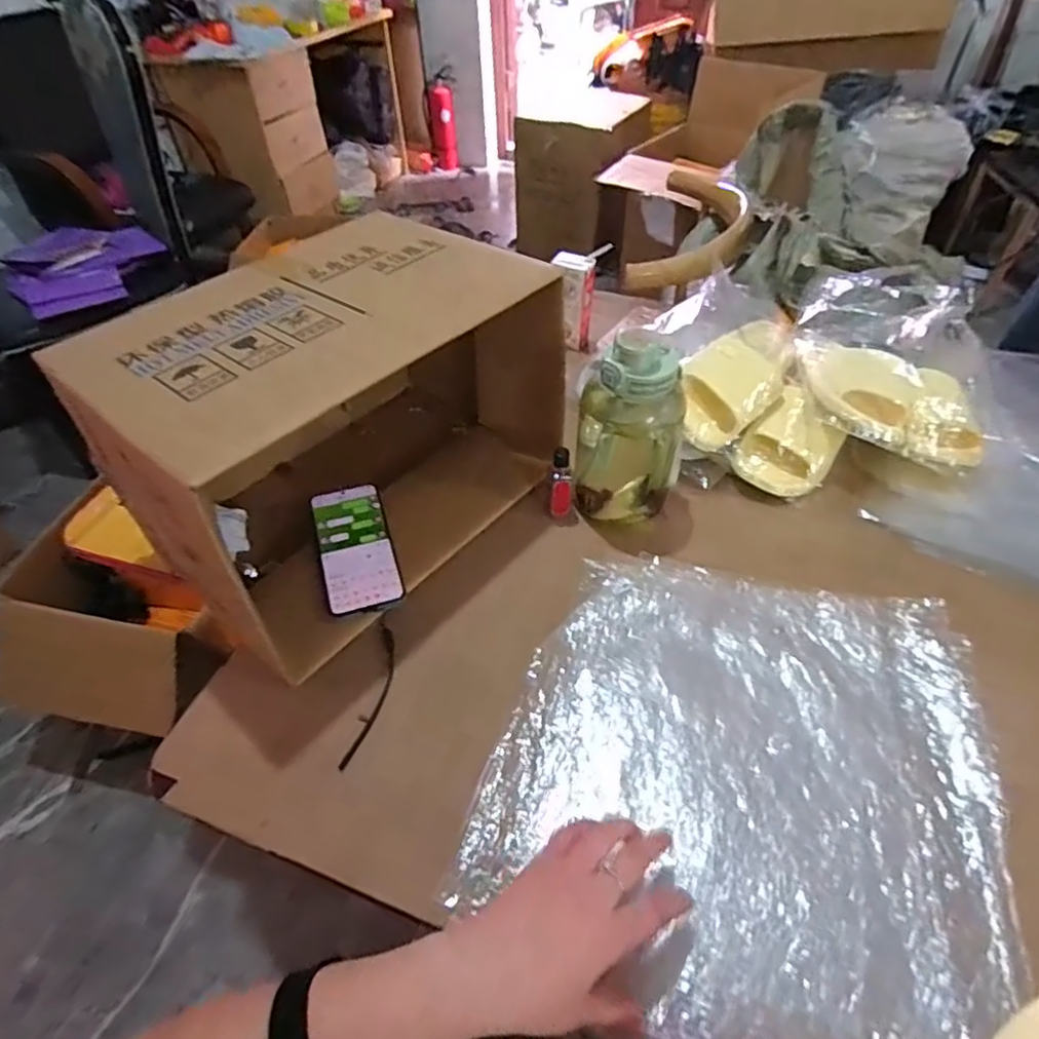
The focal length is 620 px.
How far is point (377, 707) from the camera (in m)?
0.57
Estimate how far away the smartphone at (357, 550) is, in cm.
66.2
